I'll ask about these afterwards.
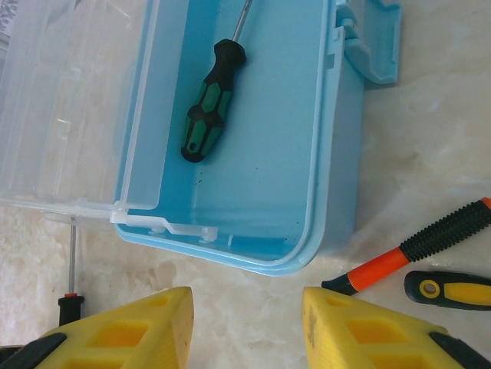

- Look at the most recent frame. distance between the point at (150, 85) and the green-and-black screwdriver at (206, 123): 6.7 cm.
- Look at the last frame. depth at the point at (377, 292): 16.8 cm.
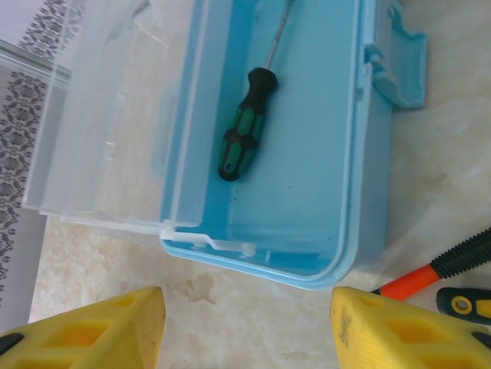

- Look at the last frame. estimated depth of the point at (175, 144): 23.4 cm.
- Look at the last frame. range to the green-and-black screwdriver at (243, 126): 25.4 cm.
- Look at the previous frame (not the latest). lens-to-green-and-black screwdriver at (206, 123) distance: 23.5 cm.
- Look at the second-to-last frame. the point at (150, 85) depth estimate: 17.4 cm.
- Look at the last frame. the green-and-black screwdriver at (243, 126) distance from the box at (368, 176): 13.6 cm.
